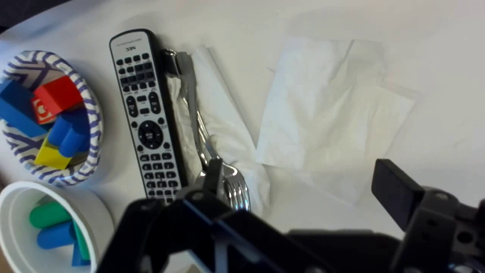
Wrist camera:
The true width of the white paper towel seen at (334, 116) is 4.2 inches.
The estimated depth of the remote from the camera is 10.1 inches.
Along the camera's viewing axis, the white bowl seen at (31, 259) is 13.7 inches out.
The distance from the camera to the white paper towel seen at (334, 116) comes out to 9.2 inches.
